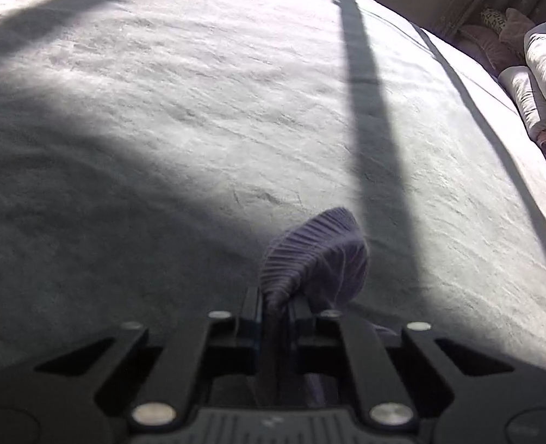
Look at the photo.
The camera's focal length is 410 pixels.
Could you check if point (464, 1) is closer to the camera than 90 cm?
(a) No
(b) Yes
(a) No
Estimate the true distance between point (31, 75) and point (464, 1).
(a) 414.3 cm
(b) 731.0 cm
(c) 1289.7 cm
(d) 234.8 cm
(d) 234.8 cm
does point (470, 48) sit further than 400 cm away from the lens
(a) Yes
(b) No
(b) No
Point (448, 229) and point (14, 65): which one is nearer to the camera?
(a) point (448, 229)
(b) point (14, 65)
(b) point (14, 65)
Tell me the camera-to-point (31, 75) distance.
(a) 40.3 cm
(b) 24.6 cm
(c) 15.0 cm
(b) 24.6 cm
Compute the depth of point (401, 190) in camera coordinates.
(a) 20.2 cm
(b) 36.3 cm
(b) 36.3 cm
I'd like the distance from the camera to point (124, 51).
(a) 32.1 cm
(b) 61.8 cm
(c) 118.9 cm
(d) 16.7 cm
(a) 32.1 cm
